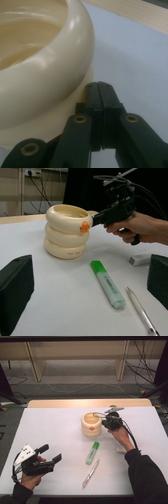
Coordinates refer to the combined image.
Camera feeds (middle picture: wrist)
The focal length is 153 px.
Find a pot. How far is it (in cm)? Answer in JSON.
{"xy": [66, 231], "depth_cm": 30.2}
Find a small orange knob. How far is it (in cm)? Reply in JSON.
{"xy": [83, 227], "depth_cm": 30.3}
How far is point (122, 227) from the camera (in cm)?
34.8
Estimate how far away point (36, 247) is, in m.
0.365
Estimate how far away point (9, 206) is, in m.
1.900
